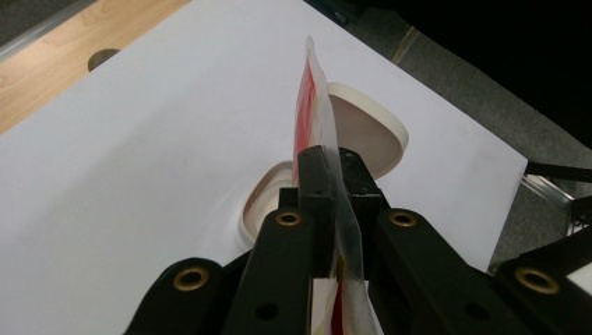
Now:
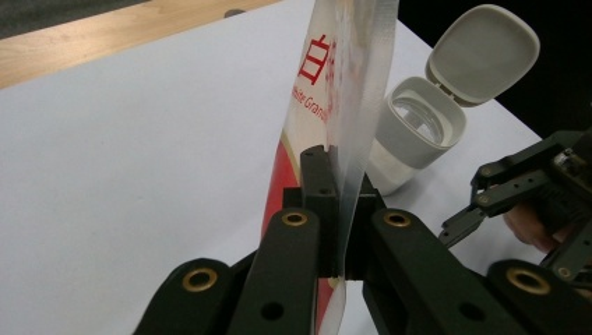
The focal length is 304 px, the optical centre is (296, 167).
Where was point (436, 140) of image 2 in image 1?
hidden
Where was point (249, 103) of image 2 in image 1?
[122, 196]
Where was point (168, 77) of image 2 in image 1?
[17, 191]
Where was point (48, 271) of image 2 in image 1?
out of view
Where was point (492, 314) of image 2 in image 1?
on the gripper
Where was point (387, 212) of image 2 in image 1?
on the gripper
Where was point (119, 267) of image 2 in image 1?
out of view
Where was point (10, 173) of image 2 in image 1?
out of view
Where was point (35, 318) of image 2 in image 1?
out of view
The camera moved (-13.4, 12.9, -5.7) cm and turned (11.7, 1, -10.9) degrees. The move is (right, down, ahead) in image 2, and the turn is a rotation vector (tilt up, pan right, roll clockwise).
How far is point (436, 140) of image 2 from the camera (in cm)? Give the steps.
In image 1: hidden, so can't triangulate
Depth ≈ 29.8 cm
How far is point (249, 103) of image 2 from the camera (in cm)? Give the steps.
In image 1: (122, 196)
Lens distortion: small
With the camera's turn undone = (122, 196) rotated by (-11.7, -1, 10.9) degrees = (101, 225)
Parallax in x = 101 - 249 = -148 px
Pixels from centre = 101 - 296 = -195 px
Depth = (focal length · move right - pixels from centre · move ahead) / parallax = (304 · (-13.4) - (-195) · (-5.7)) / (-148) = (-4073.6 - 1111.5) / (-148) = -5185.1 / (-148) = 35.0 cm
